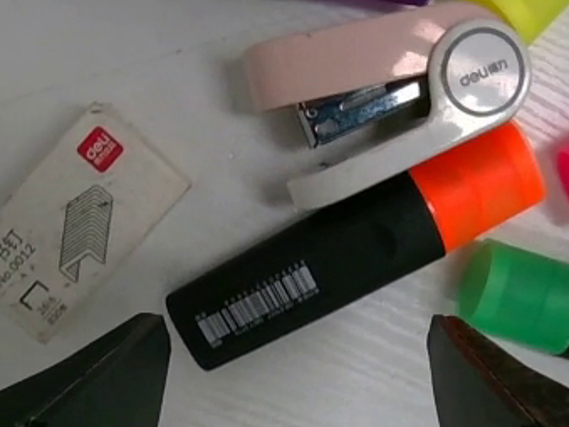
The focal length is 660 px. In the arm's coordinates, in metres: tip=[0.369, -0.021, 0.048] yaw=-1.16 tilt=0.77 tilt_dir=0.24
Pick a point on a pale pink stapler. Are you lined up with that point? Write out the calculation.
Pale pink stapler: at (442, 69)
Going straight down, the gripper lands at: (285, 308)
Error right in the picture: about 0.036 m
Error up in the picture: about 0.058 m
Picture right, in the arm's axes = (cos(yaw), sin(yaw)) = (cos(-1.16), sin(-1.16)) = (0.399, -0.917)
Picture up, in the arm's axes = (-sin(yaw), cos(yaw)) = (0.917, 0.399)
Move = error right * picture right + error up * picture up = 0.036 * (0.399, -0.917) + 0.058 * (0.917, 0.399) = (0.068, -0.010) m
Goal = tip + move = (0.369, -0.021) + (0.068, -0.010) = (0.437, -0.031) m
Distance to move = sqrt(0.068^2 + (-0.010)^2) = 0.069 m
Lined up (within 0.02 m)? 0.069 >= 0.02, so no
